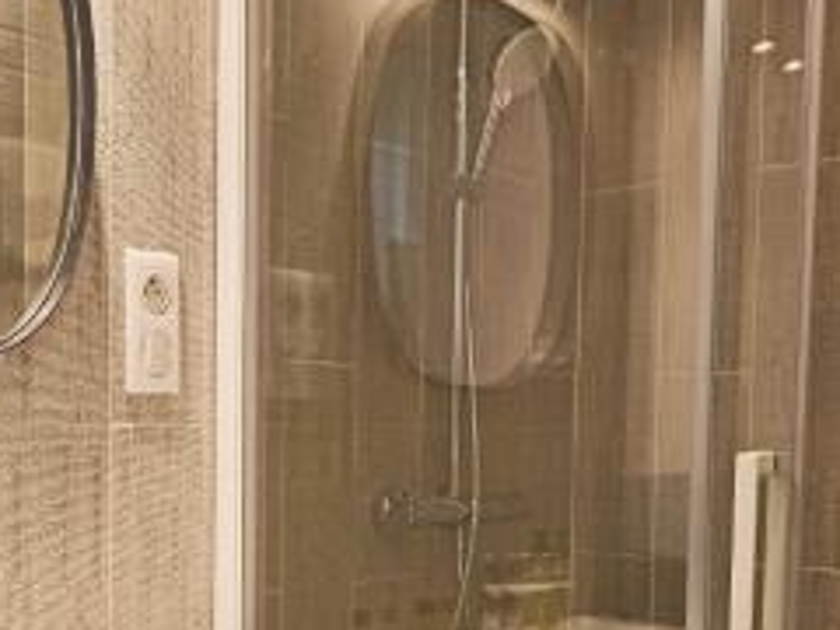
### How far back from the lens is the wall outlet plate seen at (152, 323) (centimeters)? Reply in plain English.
Relative to the camera, the wall outlet plate seen at (152, 323) sits at a depth of 174.5 centimeters.

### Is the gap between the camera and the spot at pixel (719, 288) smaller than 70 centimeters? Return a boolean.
False

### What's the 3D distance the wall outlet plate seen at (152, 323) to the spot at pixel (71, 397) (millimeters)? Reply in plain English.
The wall outlet plate seen at (152, 323) and the spot at pixel (71, 397) sit about 135 millimeters from each other.

